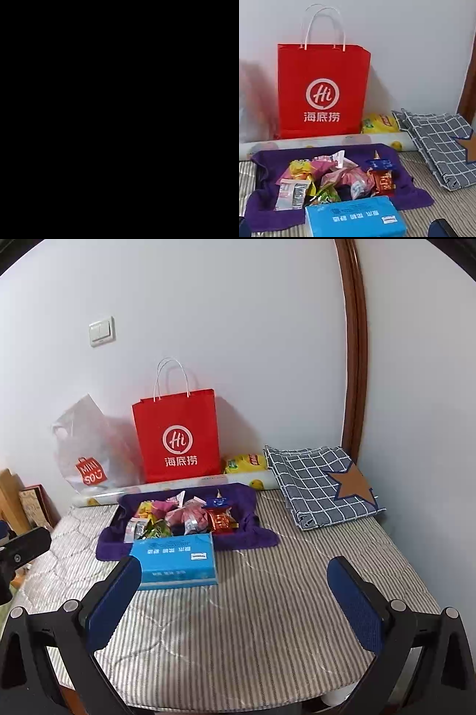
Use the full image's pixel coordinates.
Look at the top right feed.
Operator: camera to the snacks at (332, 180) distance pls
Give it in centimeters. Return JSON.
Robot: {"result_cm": 43.1}
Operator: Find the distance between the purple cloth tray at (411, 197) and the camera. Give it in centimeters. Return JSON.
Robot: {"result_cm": 44.1}
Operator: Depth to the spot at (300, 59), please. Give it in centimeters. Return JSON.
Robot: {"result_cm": 52.4}
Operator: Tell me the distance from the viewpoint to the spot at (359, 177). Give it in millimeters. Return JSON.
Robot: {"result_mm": 444}
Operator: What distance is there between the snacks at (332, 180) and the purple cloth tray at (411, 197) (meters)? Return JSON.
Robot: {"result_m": 0.168}
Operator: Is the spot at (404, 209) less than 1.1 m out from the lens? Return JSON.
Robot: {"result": true}
